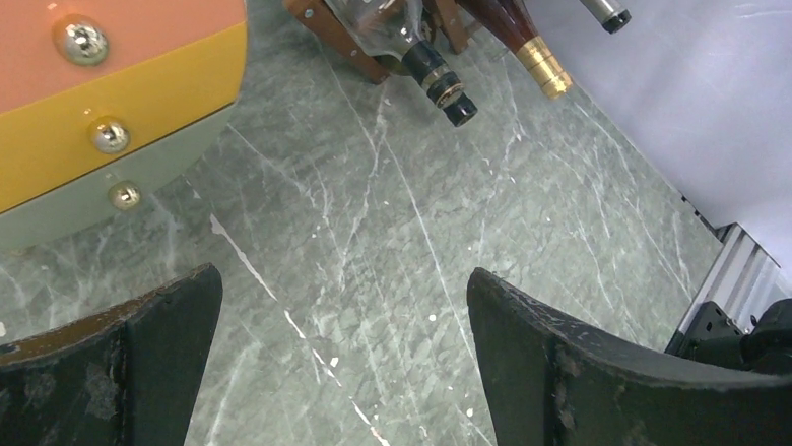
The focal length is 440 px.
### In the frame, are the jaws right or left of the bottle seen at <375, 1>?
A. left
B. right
A

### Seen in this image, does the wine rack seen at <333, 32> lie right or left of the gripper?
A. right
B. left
B

